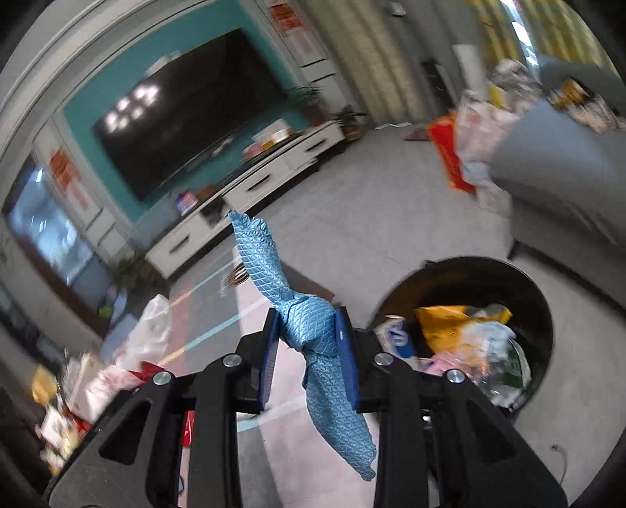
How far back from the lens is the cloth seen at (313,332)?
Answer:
11.0 centimetres.
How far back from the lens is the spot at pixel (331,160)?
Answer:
213.8 centimetres.
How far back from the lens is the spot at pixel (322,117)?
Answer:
206.2 centimetres.
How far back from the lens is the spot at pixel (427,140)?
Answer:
155.1 centimetres.
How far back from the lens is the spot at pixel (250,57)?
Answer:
162.1 centimetres.
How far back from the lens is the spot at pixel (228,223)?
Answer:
191.8 centimetres.
